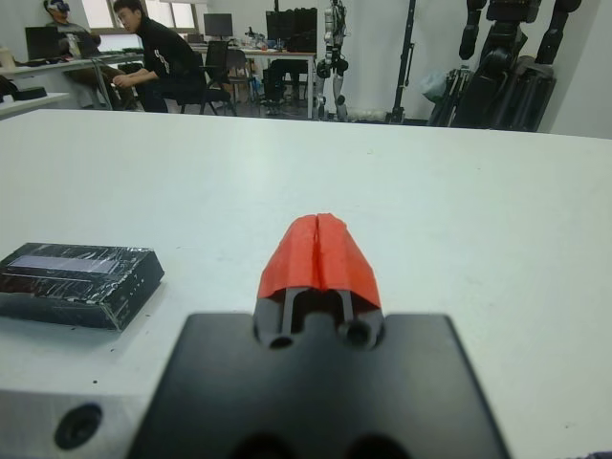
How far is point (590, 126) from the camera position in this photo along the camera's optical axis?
155.8cm

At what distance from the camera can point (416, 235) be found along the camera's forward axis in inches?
10.75

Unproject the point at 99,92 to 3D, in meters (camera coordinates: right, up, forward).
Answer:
(-2.180, 1.574, 2.845)

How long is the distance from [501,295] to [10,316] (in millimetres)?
343

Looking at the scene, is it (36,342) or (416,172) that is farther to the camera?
(416,172)

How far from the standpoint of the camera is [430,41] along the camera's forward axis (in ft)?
8.376

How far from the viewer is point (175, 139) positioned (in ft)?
1.769

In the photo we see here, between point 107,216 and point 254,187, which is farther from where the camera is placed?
point 254,187

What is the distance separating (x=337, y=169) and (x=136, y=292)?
306 mm

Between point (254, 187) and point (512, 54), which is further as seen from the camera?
point (512, 54)

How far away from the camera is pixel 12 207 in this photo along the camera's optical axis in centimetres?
31.6

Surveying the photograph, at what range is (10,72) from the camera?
6.294 ft

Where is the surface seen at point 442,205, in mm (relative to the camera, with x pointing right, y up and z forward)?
(145, 49, 325)

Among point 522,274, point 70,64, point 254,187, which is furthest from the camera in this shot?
point 70,64

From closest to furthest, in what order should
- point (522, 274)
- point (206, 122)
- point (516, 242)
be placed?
point (522, 274), point (516, 242), point (206, 122)

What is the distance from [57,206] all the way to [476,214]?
0.464 m

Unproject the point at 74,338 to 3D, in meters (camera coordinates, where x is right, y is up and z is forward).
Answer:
(-0.150, -0.057, 0.175)

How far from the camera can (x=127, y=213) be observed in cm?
30.3

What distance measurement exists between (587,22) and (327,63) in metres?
1.717

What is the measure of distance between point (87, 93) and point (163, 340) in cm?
386.0

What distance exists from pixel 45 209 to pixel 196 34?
14.279 ft

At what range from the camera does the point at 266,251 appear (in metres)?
0.250

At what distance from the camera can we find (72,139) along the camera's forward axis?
0.539 meters
